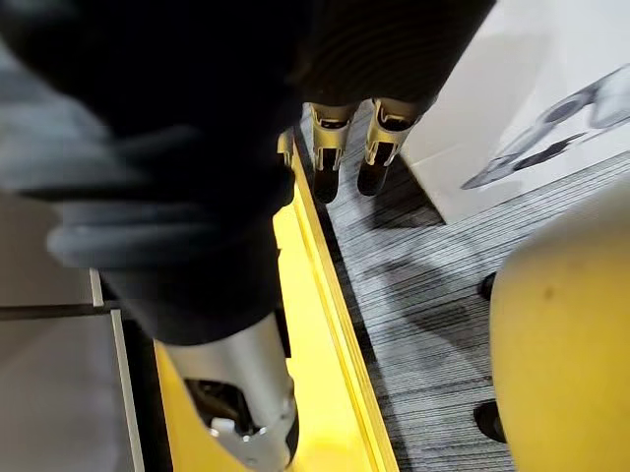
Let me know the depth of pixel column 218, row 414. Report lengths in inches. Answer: 3.0
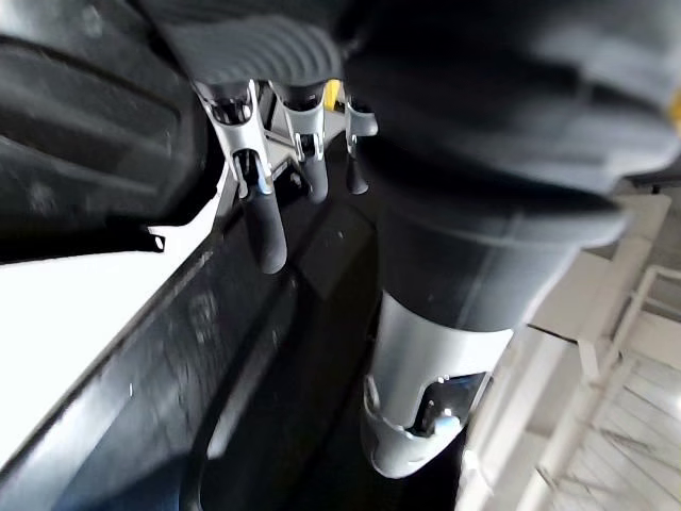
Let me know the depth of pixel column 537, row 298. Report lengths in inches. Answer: 3.3
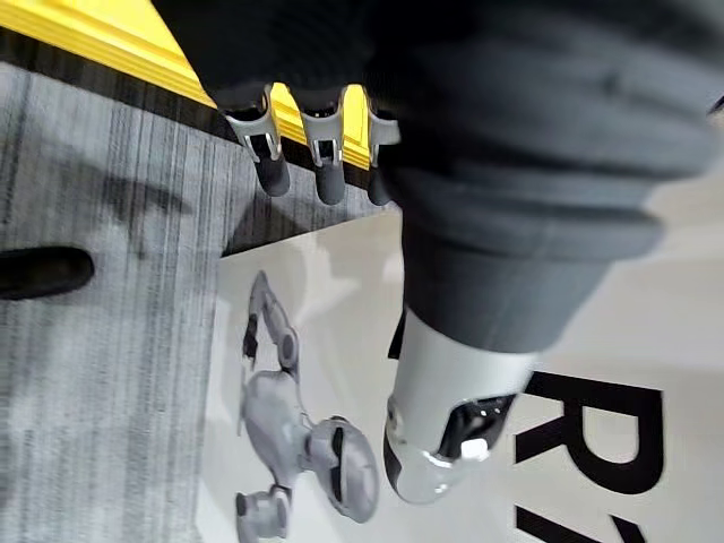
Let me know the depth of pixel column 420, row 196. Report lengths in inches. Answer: 2.5
